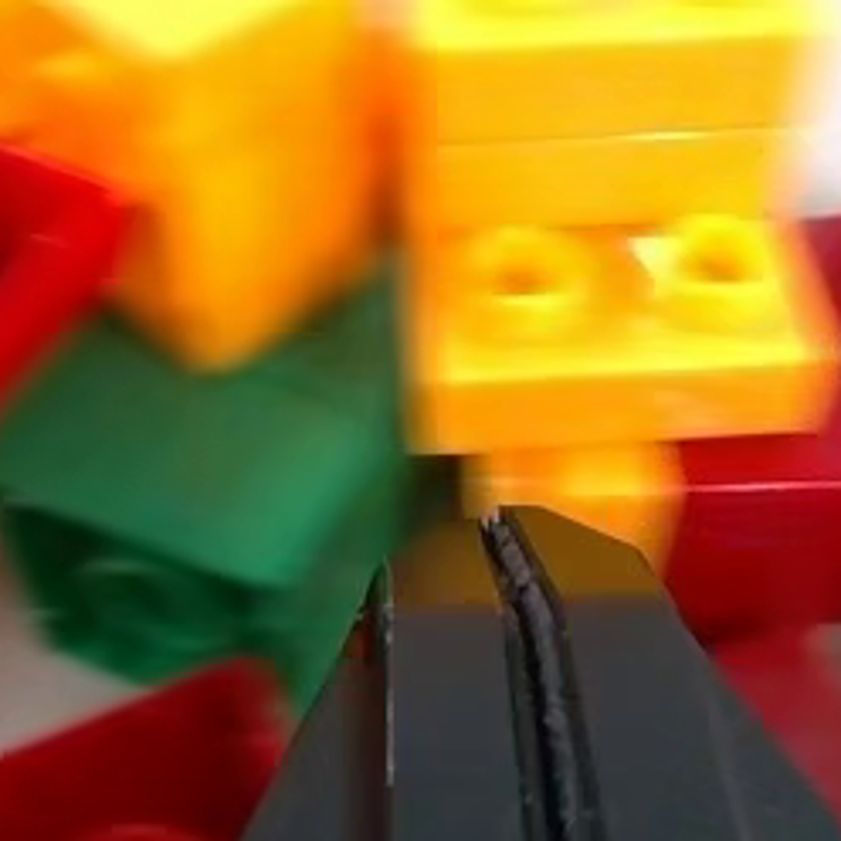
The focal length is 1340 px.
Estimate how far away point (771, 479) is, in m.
0.11
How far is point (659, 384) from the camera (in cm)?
10.5
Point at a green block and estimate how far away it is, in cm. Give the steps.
Position in the image: (191, 520)
Edges: (4, 542), (413, 475)
Size in pixels = √((413 − 4)² + (542 − 475)²) = 414 px
Real size ≈ 3.4 cm
Distance from the camera = focal length × real size ÷ size in pixels = 1340 × 3.4 ÷ 414 = 11.0 cm
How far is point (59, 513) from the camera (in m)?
0.10
